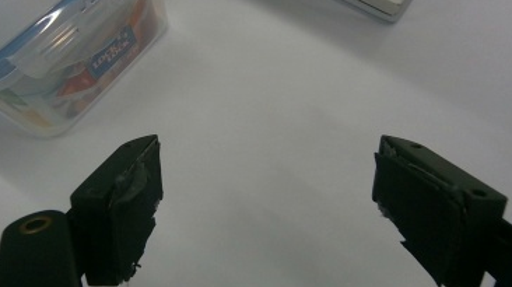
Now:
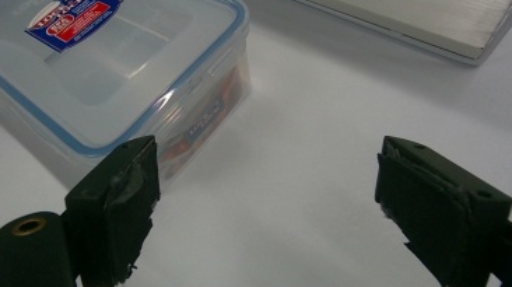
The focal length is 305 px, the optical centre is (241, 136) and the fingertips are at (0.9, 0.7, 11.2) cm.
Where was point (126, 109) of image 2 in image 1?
[4, 25]
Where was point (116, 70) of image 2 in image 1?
out of view
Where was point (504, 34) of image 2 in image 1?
out of view
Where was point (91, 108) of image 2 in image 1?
out of view
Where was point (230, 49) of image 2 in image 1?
out of view
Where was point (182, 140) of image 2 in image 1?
[84, 73]
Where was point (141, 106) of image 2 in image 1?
[23, 23]
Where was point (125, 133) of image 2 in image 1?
[0, 51]
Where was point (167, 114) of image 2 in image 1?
[56, 34]
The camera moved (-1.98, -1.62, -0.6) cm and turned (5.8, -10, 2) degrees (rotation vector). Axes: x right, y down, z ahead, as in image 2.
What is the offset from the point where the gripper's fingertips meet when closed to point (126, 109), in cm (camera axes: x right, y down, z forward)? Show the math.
Same point in image 1: (4, 25)
Lens distortion: small
Corrected for the turn = (4, 25) rotated by (-5.8, 10, -2) degrees = (82, 75)
Parallax in x = 82 - 126 = -44 px
Pixels from centre = 82 - 241 = -159 px
Depth = (focal length * move right - pixels from centre * move ahead) / parallax = (305 * (-1.98) - (-159) * (-0.6)) / (-44) = (-603.9 - 95.4) / (-44) = -699.3 / (-44) = 15.9 cm
Right of the camera = (x - centre x) * depth / focal length = (126 - 241) * 15.9 / 305 = -6.0 cm
Down from the camera = (y - centre y) * depth / focal length = (109 - 136) * 15.9 / 305 = -1.4 cm
From the fingertips = (right, down, depth) - fingertips = (-6.0, -1.4, 15.9) - (0.9, 0.7, 11.2) = (-6.9, -2.1, 4.7) cm
Would the fingertips close on that exact spot? no
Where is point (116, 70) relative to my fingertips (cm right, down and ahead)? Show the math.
Same point in image 1: out of view, so can't triangulate
Estimated depth ~ 16.2 cm
Right of the camera = (x - centre x) * depth / focal length = (116 - 241) * 16.2 / 305 = -6.6 cm
Down from the camera = (y - centre y) * depth / focal length = (70 - 136) * 16.2 / 305 = -3.5 cm
From the fingertips = (right, down, depth) - fingertips = (-6.6, -3.5, 16.2) - (0.9, 0.7, 11.2) = (-7.5, -4.2, 5.0) cm
Would the fingertips close on that exact spot? no
